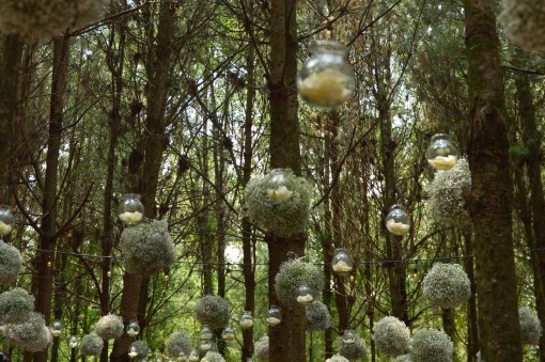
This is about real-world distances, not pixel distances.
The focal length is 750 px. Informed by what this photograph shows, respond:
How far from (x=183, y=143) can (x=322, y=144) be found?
446cm

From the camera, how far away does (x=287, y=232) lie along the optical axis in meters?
8.07

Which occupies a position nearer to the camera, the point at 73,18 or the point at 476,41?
the point at 73,18

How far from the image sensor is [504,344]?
4833 mm

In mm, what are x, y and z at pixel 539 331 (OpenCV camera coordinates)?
(4490, 2517, 13374)

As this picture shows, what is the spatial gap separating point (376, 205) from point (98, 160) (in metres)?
7.24

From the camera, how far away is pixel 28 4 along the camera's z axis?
321 centimetres

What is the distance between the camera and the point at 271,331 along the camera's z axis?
30.7 feet

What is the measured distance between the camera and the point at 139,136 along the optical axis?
47.2 ft

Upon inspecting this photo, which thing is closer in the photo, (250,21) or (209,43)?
(250,21)

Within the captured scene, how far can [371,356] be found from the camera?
25111 mm

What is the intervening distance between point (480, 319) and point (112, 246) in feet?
47.9

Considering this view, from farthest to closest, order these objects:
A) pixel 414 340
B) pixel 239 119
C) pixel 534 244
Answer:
pixel 239 119 → pixel 534 244 → pixel 414 340

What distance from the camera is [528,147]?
597 inches

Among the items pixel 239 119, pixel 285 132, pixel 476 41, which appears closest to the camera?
pixel 476 41

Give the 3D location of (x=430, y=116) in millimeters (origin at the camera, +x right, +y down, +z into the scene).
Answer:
(3530, -1456, 17146)

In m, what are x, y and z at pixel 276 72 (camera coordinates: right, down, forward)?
(0.04, -1.22, 8.39)

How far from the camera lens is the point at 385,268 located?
1971 cm

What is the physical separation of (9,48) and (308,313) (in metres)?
8.17

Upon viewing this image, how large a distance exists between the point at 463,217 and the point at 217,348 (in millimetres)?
13954

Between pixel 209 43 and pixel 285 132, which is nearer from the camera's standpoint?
pixel 285 132

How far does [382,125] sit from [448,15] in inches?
109

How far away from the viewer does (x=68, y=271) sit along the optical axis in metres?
24.3
